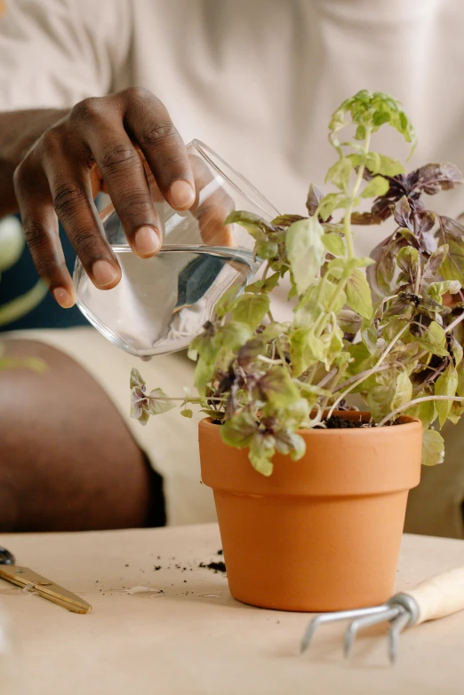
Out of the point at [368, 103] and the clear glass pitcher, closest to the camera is the point at [368, 103].
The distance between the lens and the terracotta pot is 69 cm.
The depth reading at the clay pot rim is 68 cm.
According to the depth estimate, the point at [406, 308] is 72 cm from the camera.
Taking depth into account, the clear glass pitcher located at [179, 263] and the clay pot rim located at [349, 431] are 20 cm apart.
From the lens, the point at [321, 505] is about 69 cm away.
